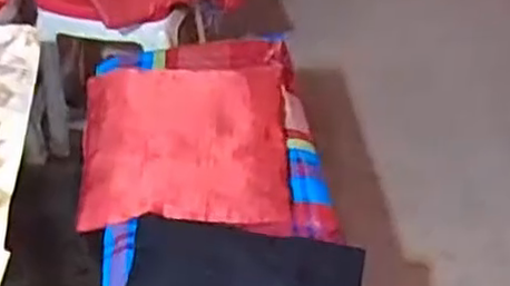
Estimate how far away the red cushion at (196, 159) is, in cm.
129.7
